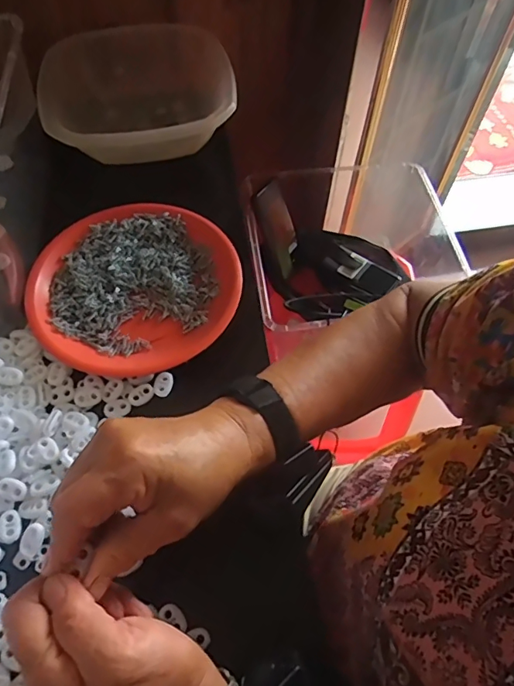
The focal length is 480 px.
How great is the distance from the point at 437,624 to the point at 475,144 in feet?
5.926

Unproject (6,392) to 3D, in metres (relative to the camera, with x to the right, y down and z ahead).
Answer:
(-0.211, 0.041, 0.401)

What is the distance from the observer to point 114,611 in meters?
0.260

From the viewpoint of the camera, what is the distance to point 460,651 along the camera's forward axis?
0.220 metres

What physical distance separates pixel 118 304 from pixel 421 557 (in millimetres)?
332

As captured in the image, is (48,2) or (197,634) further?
(48,2)

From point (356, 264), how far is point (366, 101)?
0.244 meters

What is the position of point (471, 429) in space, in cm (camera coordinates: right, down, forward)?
(11.8, 4.8, 26.4)

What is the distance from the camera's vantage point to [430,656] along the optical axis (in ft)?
0.750

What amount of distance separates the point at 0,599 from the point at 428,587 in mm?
291

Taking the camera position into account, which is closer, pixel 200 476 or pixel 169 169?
pixel 200 476

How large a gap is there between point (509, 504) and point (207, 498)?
154mm

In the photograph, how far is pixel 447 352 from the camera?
321 millimetres

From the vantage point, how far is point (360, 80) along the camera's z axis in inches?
27.35

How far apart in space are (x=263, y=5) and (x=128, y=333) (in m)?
0.506

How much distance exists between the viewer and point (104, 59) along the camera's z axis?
1.851ft

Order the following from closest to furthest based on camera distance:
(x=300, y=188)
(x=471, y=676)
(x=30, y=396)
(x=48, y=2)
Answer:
(x=471, y=676)
(x=30, y=396)
(x=48, y=2)
(x=300, y=188)

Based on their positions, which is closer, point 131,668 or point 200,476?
point 131,668

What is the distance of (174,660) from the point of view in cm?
23.3

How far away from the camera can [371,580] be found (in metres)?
0.283

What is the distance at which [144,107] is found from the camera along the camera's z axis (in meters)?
0.608

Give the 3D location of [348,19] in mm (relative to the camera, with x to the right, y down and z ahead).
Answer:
(126, -444, 654)

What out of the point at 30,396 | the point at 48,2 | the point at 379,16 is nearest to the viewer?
the point at 30,396
